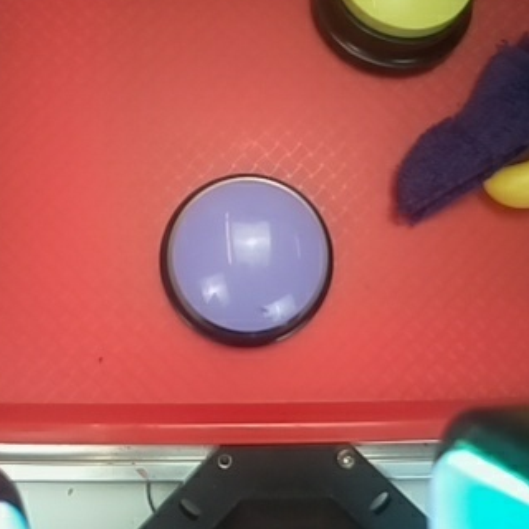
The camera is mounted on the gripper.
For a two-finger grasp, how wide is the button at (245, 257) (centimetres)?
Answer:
I'd say 8 cm.
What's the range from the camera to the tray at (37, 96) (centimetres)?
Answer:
I'd say 29 cm.
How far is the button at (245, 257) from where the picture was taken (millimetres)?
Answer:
The depth is 254 mm.
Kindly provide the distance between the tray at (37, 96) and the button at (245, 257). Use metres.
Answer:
I get 0.15 m.
